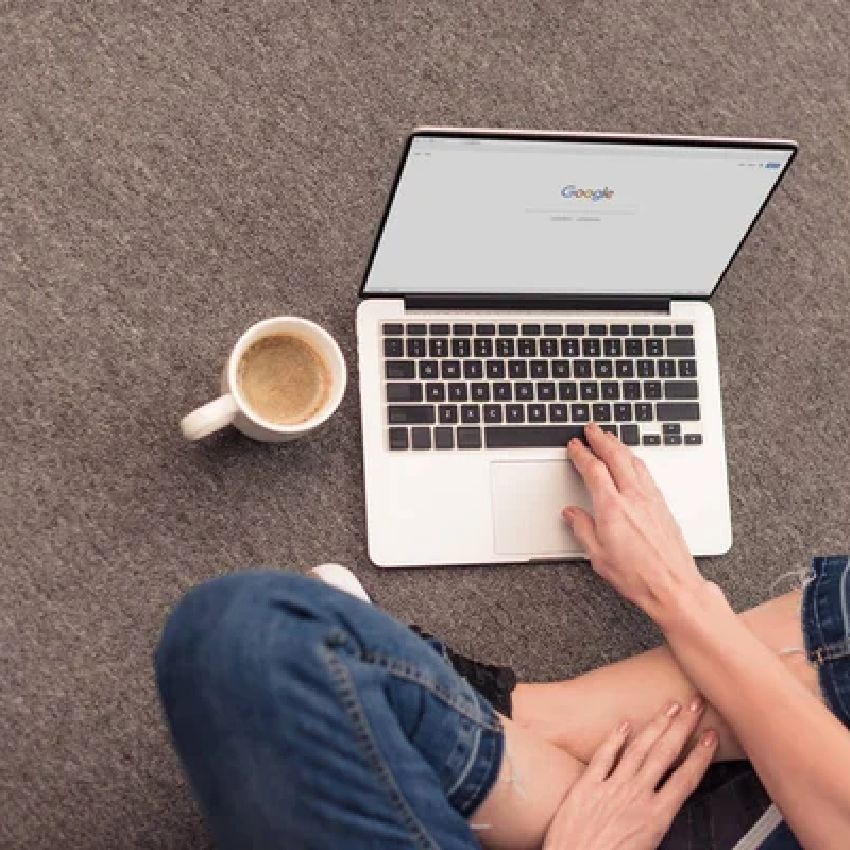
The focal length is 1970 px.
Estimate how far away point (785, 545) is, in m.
1.74
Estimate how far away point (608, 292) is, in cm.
166.3
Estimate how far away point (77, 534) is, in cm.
160.7
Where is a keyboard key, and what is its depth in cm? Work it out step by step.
Location: (532, 436)
Edge pixels: (485, 438), (581, 434)
Span in pixels = sqrt((581 - 485)**2 + (438 - 434)**2) = 96 px
Actual span ~ 8.0 cm
Distance = focal length * actual span / span in pixels = 1970 * 8.0 / 96 = 164.2 cm
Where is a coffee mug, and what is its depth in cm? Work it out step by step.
Location: (275, 383)
Edge pixels: (185, 436), (338, 347)
Span in pixels = sqrt((338 - 185)**2 + (436 - 347)**2) = 177 px
Actual span ~ 14.2 cm
Distance = focal length * actual span / span in pixels = 1970 * 14.2 / 177 = 158.0 cm
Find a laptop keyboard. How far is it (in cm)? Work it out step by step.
Location: (536, 383)
Edge pixels: (387, 383), (698, 387)
Span in pixels = sqrt((698 - 387)**2 + (387 - 383)**2) = 311 px
Actual span ~ 26.1 cm
Distance = focal length * actual span / span in pixels = 1970 * 26.1 / 311 = 165.3 cm
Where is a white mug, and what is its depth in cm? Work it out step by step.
Location: (239, 404)
Edge pixels: (185, 436), (336, 345)
Span in pixels = sqrt((336 - 185)**2 + (436 - 345)**2) = 176 px
Actual span ~ 13.8 cm
Distance = focal length * actual span / span in pixels = 1970 * 13.8 / 176 = 154.5 cm
